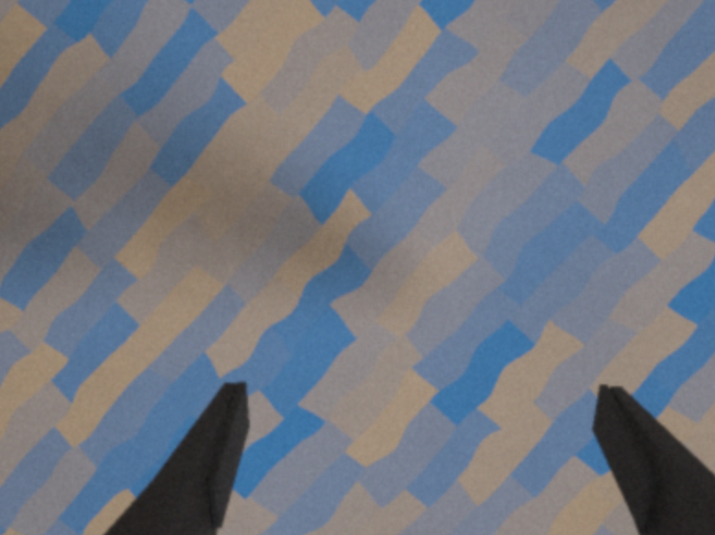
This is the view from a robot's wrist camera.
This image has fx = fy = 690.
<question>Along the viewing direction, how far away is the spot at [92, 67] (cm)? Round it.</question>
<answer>Around 18 cm.</answer>
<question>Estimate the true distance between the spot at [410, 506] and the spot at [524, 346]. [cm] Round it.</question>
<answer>Around 5 cm.</answer>
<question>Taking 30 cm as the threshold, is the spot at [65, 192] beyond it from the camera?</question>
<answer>No.</answer>
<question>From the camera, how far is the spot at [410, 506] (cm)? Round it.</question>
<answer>Around 18 cm.</answer>
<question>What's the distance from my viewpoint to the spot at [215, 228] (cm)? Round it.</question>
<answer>Around 18 cm.</answer>
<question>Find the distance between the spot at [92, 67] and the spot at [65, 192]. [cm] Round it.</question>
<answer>Around 3 cm.</answer>
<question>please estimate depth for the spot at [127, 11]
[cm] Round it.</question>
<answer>Around 18 cm.</answer>
